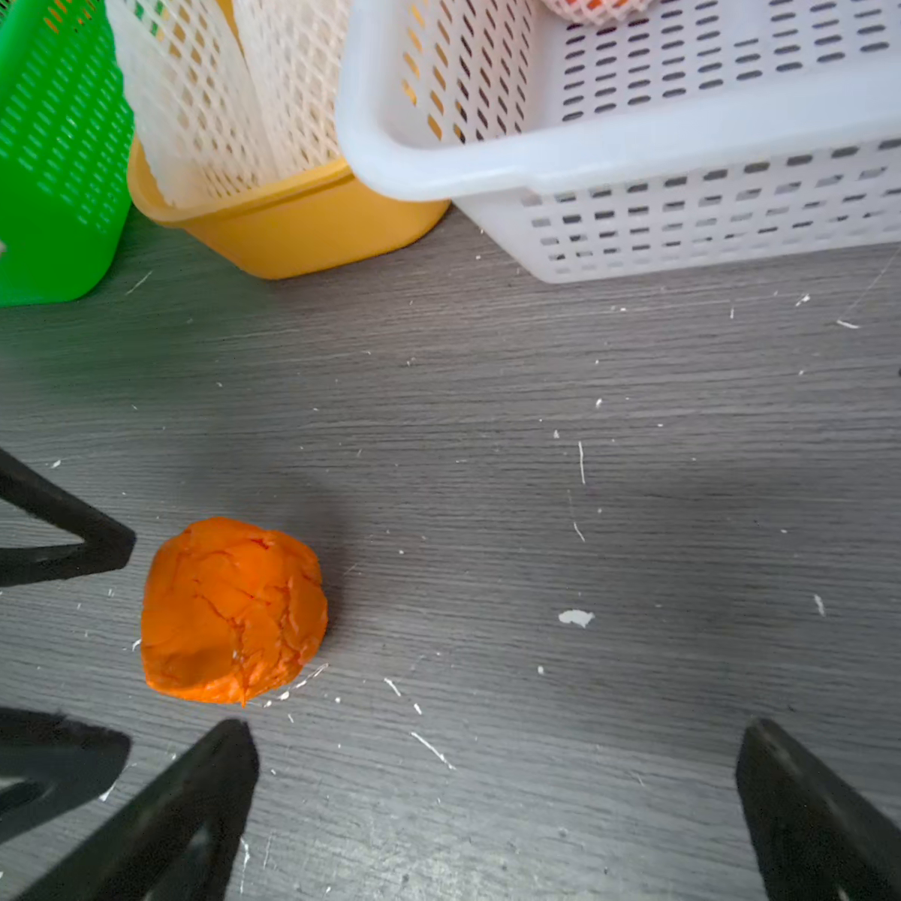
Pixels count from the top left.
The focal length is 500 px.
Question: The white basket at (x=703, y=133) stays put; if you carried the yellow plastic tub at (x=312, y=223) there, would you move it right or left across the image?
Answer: Right.

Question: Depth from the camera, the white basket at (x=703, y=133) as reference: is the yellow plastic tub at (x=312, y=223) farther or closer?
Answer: Farther.

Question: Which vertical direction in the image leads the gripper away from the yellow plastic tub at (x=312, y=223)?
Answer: Down.

